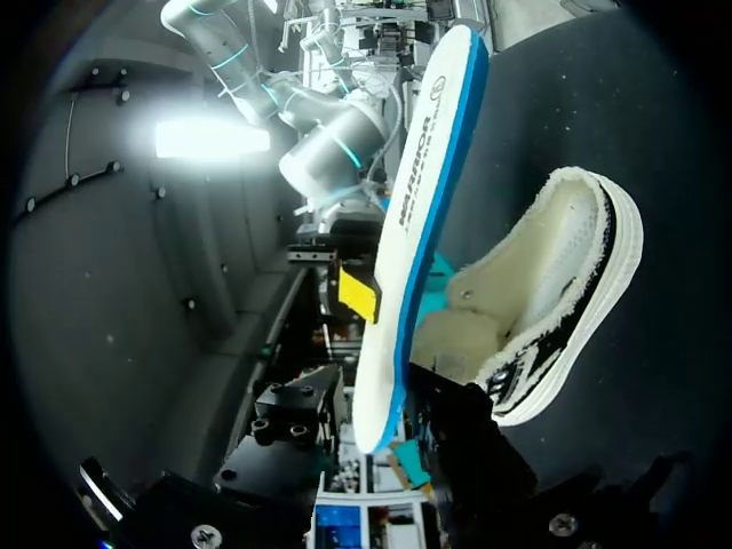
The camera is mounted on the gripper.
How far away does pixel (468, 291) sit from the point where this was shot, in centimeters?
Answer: About 18.0 cm from the camera.
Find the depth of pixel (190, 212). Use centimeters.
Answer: It's 223.7 cm away.
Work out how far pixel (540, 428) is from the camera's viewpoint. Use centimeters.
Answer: The depth is 16.2 cm.
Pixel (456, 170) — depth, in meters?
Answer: It's roughly 0.064 m from the lens.
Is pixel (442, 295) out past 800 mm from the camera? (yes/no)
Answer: no
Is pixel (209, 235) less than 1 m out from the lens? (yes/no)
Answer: no
